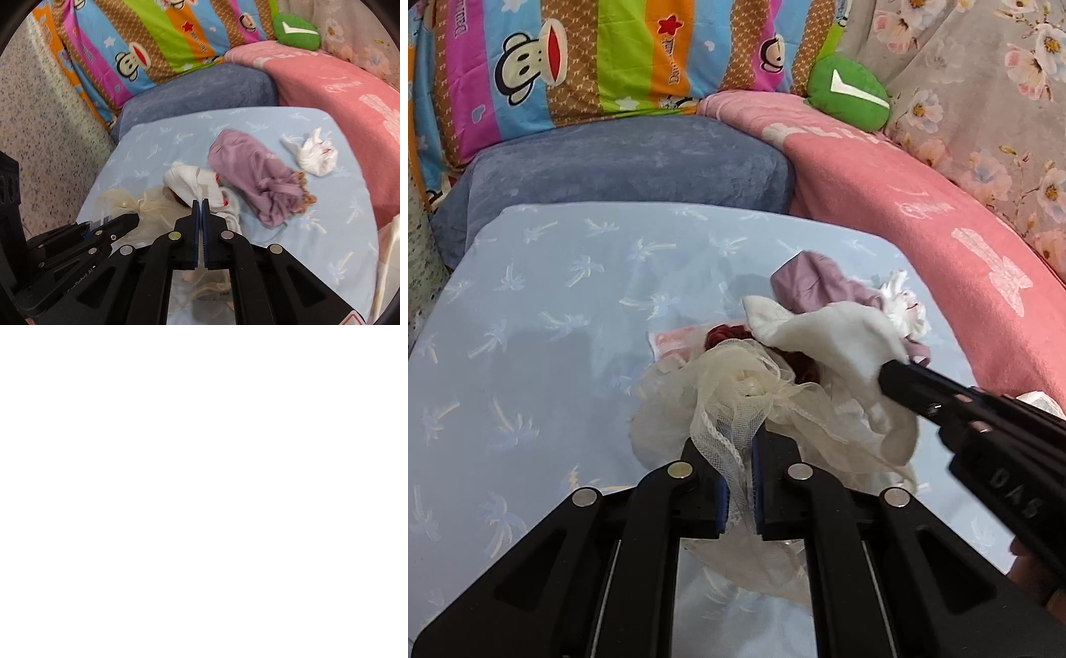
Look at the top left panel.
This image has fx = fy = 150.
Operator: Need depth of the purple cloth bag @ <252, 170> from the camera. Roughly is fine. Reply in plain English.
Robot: The photo places the purple cloth bag @ <252, 170> at a depth of 17 cm.
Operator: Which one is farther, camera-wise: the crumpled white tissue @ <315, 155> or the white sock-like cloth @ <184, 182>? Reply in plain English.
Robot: Between the crumpled white tissue @ <315, 155> and the white sock-like cloth @ <184, 182>, the object deeper in the scene is the crumpled white tissue.
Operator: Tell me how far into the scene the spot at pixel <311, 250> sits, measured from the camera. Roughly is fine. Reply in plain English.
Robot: Relative to the camera, the spot at pixel <311, 250> sits at a depth of 15 cm.
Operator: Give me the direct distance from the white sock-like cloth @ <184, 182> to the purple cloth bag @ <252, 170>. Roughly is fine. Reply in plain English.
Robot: The purple cloth bag @ <252, 170> lies at a distance from the white sock-like cloth @ <184, 182> of about 8 cm.
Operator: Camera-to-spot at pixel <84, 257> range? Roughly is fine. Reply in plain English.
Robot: The spot at pixel <84, 257> lies at roughly 6 cm from the camera.
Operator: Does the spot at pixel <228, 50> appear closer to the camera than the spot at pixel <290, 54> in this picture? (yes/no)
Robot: No
